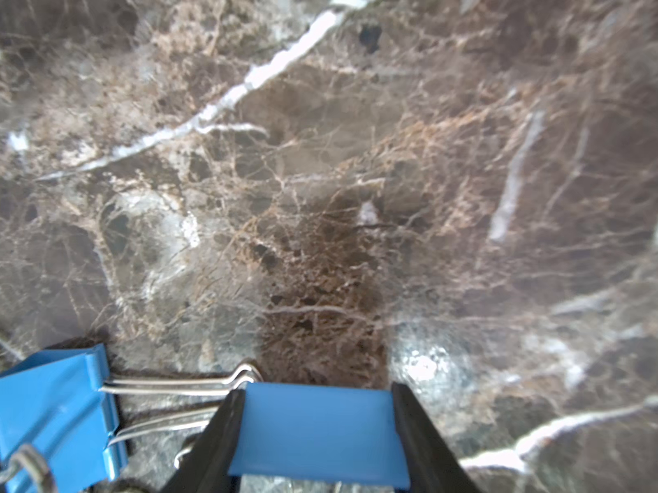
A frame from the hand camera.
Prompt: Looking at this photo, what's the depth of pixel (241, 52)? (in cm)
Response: 10 cm

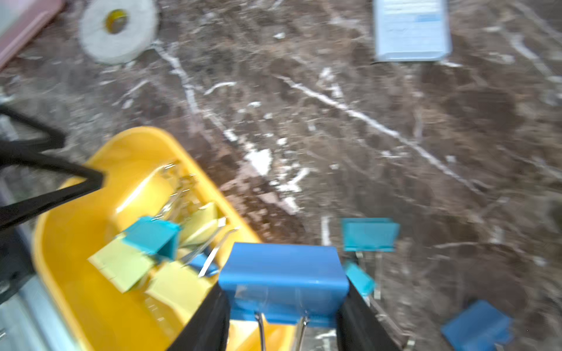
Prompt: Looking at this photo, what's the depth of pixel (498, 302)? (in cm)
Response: 20 cm

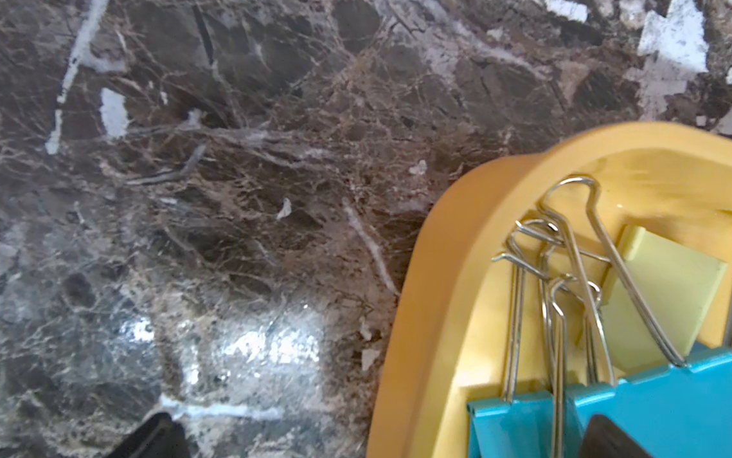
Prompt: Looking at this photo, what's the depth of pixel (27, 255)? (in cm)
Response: 13 cm

